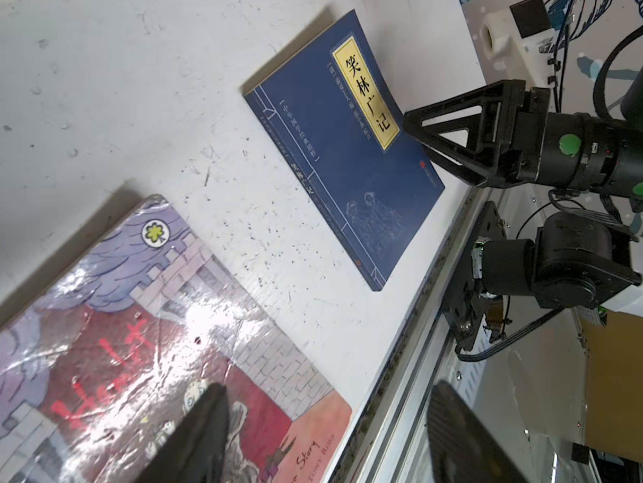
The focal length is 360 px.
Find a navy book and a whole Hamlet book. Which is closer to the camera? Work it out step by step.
Navy book: pixel (323, 104), depth ~ 28.0 cm
Whole Hamlet book: pixel (33, 437), depth ~ 14.2 cm
Compare the depths: 14.2 < 28.0
Closer: whole Hamlet book
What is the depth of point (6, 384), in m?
0.138
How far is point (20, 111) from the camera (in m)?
0.157
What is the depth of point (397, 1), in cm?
40.6
